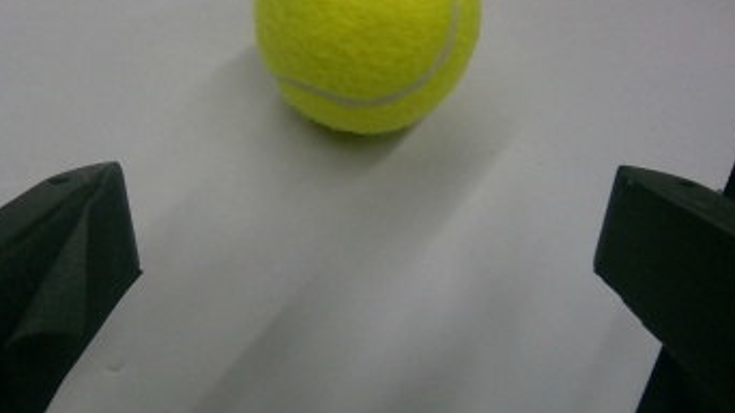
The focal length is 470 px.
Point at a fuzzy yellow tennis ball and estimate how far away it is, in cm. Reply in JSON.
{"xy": [368, 13], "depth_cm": 11.0}
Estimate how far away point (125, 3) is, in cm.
18.7
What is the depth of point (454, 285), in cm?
13.5
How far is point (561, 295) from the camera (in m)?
0.135
